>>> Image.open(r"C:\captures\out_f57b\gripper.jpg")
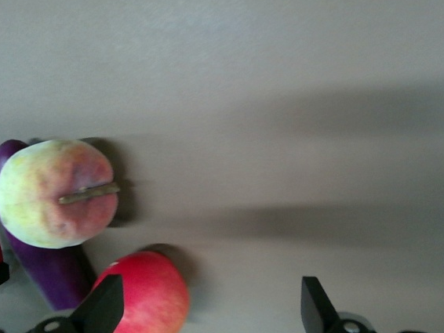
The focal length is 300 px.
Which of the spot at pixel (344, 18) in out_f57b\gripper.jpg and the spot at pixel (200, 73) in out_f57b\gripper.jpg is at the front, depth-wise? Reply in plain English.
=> I'd say the spot at pixel (344, 18) in out_f57b\gripper.jpg.
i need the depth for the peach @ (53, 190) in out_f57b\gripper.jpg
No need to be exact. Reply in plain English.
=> That's 0.20 m.
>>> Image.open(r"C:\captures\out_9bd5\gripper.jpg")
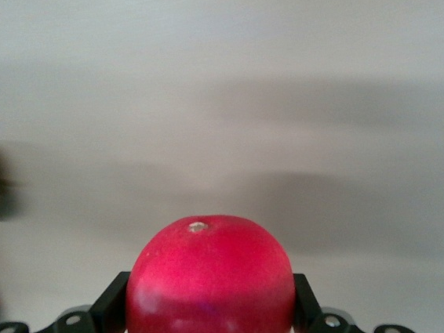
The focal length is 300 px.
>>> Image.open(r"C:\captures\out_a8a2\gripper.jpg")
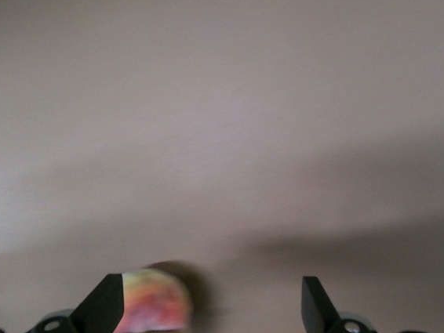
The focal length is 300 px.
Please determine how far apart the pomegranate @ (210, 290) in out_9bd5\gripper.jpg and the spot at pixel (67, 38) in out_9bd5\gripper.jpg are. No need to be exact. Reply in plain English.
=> I get 0.21 m.
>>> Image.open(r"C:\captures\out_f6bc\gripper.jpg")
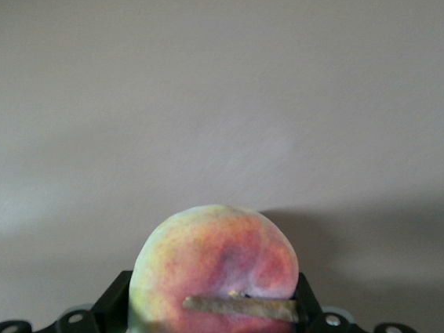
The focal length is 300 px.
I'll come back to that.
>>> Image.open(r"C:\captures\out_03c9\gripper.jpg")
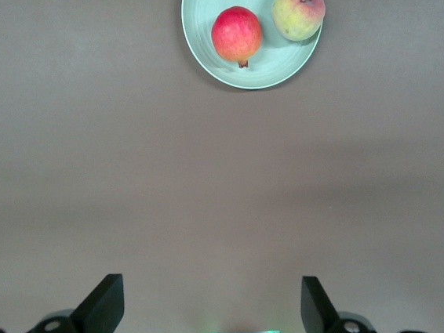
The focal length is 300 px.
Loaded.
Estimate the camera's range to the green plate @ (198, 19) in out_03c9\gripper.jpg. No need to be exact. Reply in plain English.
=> Depth: 0.50 m.
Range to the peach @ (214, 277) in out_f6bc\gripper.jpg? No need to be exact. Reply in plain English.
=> Somewhere near 0.12 m.
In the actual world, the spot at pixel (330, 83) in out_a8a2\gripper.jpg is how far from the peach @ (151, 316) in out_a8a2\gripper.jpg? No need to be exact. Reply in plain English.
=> Best guess: 0.21 m.
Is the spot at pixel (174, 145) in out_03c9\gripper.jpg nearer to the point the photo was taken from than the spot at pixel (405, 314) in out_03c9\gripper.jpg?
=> Yes.
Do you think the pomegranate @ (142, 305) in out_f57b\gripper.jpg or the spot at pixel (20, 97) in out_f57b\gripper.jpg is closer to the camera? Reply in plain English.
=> The pomegranate @ (142, 305) in out_f57b\gripper.jpg is the nearer one.
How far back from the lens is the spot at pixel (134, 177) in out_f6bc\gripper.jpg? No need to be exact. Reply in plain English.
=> Depth: 0.24 m.
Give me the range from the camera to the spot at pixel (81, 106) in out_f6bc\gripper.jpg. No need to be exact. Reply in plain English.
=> 0.26 m, roughly.
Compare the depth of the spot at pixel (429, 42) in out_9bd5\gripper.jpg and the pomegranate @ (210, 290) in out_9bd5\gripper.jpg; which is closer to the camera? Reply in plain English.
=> The pomegranate @ (210, 290) in out_9bd5\gripper.jpg is nearer.
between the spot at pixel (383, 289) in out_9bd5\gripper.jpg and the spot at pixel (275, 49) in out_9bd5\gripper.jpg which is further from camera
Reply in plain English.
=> It would be the spot at pixel (383, 289) in out_9bd5\gripper.jpg.
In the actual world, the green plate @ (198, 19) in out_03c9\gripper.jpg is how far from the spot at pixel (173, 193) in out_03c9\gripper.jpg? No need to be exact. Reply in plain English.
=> Roughly 0.31 m in a straight line.
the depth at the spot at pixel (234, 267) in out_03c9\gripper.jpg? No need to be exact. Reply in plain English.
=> Roughly 0.63 m.
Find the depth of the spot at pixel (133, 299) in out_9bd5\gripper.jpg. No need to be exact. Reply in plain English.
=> Roughly 0.12 m.
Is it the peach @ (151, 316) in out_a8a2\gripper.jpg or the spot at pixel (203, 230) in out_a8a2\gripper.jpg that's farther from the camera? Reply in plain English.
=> The spot at pixel (203, 230) in out_a8a2\gripper.jpg sits farther back.
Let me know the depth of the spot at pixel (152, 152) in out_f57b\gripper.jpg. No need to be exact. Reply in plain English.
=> The camera is 0.25 m from the spot at pixel (152, 152) in out_f57b\gripper.jpg.
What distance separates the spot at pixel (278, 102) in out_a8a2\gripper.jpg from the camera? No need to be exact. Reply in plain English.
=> Estimated at 0.23 m.
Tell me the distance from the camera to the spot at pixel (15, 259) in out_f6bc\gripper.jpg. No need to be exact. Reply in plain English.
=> Around 0.27 m.
